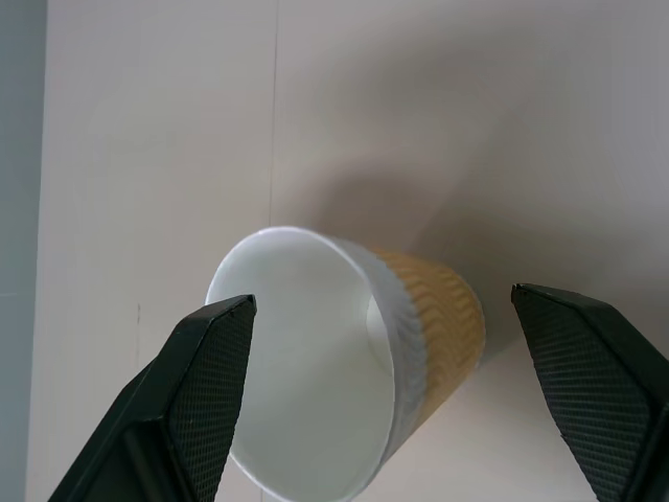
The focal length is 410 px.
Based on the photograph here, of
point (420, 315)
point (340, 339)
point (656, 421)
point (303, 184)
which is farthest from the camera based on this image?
point (303, 184)

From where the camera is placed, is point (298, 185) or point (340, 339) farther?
point (298, 185)

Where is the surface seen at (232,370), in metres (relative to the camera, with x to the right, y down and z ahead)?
(-0.021, 0.025, 0.086)

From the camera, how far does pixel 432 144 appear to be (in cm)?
18.5

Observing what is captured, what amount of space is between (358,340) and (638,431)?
12.9 cm

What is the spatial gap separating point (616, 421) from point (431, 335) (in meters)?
0.05

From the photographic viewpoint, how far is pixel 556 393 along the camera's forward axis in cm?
8.5

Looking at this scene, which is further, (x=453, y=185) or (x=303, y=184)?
(x=303, y=184)

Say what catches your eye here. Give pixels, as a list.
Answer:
- loose paper cup [346,367]

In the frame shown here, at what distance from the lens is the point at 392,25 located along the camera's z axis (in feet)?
0.64

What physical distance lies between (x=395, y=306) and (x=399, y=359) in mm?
13

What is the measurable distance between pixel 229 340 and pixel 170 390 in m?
0.02

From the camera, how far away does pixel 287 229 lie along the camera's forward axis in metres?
0.11

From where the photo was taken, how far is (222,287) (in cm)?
12.2

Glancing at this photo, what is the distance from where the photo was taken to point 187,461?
0.06 metres

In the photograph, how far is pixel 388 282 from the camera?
105 millimetres

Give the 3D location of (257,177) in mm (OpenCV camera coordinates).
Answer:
(-48, -47, 258)

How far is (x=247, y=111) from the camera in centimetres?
26.4
